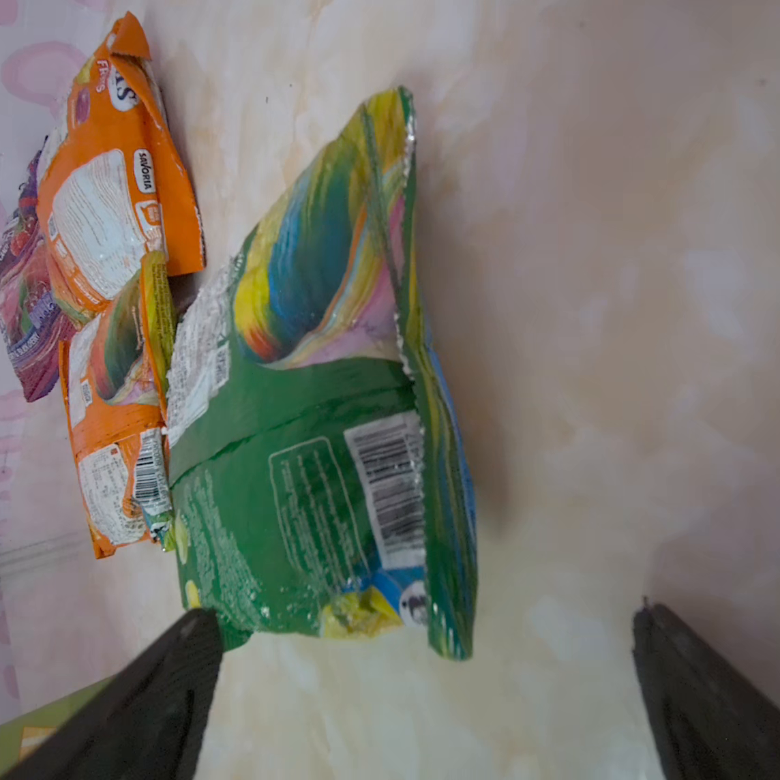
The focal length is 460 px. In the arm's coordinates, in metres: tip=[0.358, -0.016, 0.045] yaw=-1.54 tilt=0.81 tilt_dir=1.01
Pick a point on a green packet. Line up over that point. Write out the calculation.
Green packet: pixel (324, 526)
Spot straight below the gripper: (456, 610)
Gap right in the image ~ -0.031 m
Gap up in the image ~ 0.015 m
Image right, in the arm's axes = (cos(yaw), sin(yaw)) = (cos(-1.54), sin(-1.54)) = (0.031, -1.000)
Image up, in the arm's axes = (-sin(yaw), cos(yaw)) = (1.000, 0.031)
Move = gap right * image right + gap up * image up = -0.031 * (0.031, -1.000) + 0.015 * (1.000, 0.031) = (0.014, 0.031) m
Goal = tip + move = (0.358, -0.016) + (0.014, 0.031) = (0.372, 0.015) m
Distance to move = sqrt(0.014**2 + 0.031**2) = 0.034 m
Lined up already (within 0.02 m)? 0.034 >= 0.02, so no
